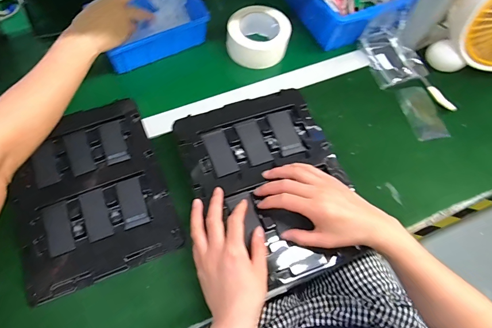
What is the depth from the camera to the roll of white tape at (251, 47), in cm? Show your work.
Opposite edges: (226, 36), (291, 36)
Actual size across the line of sight ~ 12.5 cm
Size in pixels = 291 - 226 = 65 px
Focal length ~ 320 px
Depth = focal length * actual size / size in pixels = 320 * 12.5 / 65 = 61.5 cm
